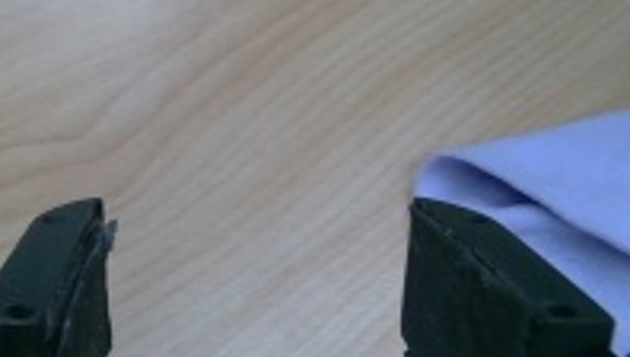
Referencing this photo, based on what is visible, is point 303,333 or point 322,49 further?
point 322,49

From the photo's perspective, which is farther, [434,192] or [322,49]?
[322,49]

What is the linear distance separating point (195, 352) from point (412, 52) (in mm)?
131

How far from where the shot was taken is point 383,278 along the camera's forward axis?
0.625ft

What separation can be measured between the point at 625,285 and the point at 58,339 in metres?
0.165

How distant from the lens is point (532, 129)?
234 mm

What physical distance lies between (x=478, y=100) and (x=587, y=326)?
0.557 feet

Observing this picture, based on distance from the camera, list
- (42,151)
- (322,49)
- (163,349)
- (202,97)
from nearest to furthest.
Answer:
(163,349) → (42,151) → (202,97) → (322,49)

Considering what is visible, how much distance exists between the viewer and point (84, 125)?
20.4 cm

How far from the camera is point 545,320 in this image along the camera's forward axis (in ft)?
0.242

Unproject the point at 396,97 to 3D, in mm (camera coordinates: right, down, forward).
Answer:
(25, -26, 233)

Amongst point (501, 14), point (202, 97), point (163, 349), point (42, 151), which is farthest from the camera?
point (501, 14)

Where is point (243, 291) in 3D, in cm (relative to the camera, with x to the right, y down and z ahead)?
(-1.9, 3.0, 18.0)

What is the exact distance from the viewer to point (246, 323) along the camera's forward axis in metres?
0.175

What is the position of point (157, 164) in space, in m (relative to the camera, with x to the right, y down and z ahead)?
(-0.047, -0.004, 0.200)

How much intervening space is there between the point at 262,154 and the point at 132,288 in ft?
0.193

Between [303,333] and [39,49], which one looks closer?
[303,333]

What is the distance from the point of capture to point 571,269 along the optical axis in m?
0.194

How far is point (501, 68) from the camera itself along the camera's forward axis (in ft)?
0.815

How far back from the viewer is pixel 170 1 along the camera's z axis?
244 mm

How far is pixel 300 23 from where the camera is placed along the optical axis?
0.247 meters

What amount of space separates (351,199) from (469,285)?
0.390 ft

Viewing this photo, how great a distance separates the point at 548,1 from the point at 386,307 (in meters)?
0.147
